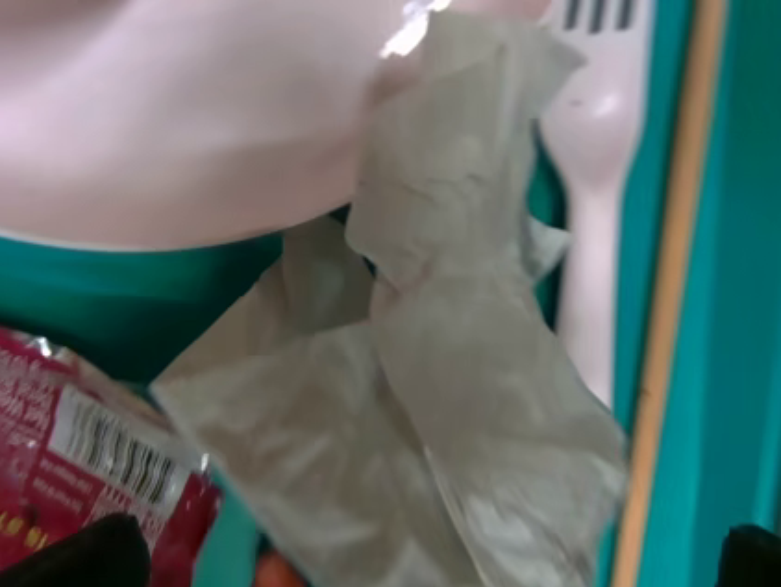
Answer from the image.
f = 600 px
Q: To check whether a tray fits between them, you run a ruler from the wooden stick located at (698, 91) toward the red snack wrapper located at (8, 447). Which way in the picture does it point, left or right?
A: left
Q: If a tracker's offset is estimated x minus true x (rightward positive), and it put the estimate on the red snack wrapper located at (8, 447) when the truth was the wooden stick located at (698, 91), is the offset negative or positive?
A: negative
